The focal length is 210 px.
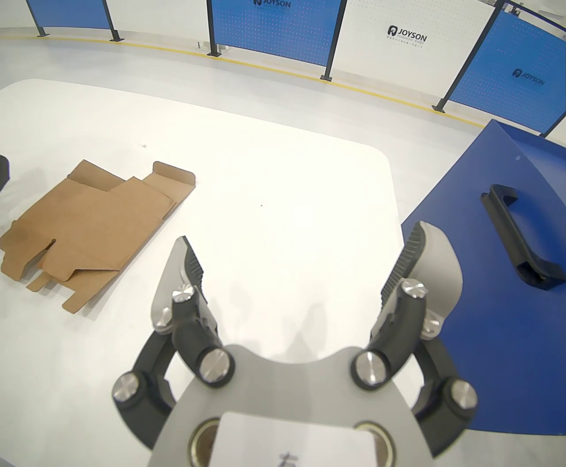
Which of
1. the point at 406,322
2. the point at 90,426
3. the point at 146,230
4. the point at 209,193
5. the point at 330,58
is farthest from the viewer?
the point at 330,58

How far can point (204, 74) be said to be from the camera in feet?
7.691

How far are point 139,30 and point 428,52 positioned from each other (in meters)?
3.734

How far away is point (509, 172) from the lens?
28.0 cm

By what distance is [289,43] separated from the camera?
2.522m

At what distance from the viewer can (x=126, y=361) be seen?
185 mm

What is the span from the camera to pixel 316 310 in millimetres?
250

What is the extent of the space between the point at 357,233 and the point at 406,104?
3054mm

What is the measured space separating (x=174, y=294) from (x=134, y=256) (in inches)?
8.93

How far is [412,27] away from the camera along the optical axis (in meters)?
2.151

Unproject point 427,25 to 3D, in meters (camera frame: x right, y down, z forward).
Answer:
(1.389, -2.055, 2.102)

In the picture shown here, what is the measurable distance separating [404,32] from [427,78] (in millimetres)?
597

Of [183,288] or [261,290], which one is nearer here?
[183,288]

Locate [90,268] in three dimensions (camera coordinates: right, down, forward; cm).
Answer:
(-23.3, 5.4, 22.1)

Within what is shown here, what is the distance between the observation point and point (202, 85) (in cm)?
217.0

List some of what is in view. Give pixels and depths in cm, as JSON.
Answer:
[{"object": "blue bin", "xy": [507, 282], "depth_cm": 23.3}, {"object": "black handle", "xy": [516, 235], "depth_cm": 22.5}]

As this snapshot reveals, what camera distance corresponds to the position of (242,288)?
0.251 metres

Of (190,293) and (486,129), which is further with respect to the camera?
(486,129)
